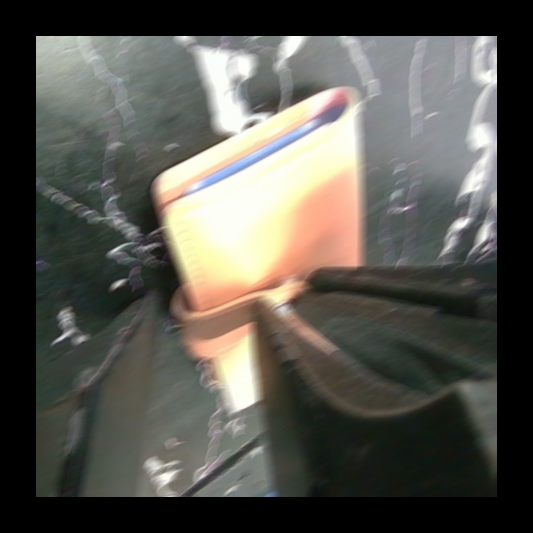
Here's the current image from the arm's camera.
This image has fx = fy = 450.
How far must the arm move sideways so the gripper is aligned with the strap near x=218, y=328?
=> 0.5 cm right
